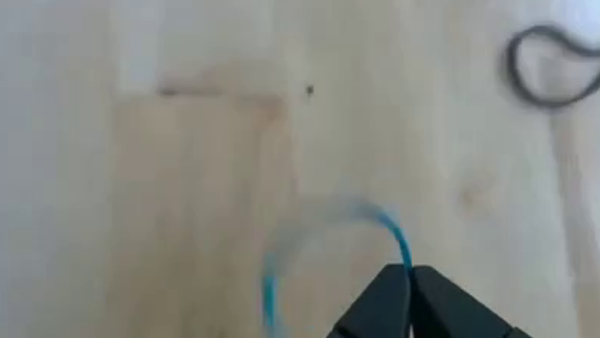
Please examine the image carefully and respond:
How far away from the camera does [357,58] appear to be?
153 millimetres

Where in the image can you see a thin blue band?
[286,265]

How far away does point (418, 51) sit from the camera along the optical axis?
6.21 inches

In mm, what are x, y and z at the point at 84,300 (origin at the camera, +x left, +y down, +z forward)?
(51, 32, 127)

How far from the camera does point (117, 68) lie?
0.457 ft

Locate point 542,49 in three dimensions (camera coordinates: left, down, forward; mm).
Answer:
(-85, -42, 167)

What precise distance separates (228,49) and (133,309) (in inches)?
2.89

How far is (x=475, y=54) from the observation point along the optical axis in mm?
162

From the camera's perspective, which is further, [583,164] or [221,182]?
[583,164]

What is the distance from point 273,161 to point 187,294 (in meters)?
0.04

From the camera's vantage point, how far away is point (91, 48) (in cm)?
13.9

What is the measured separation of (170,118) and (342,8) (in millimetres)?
61

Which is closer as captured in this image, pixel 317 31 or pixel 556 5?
pixel 317 31

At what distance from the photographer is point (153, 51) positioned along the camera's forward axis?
0.466 ft

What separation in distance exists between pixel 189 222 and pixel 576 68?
14.1 centimetres

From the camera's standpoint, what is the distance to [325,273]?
0.14 meters

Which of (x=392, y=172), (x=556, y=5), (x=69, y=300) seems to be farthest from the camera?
(x=556, y=5)

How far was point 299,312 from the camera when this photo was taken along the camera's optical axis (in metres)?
0.14
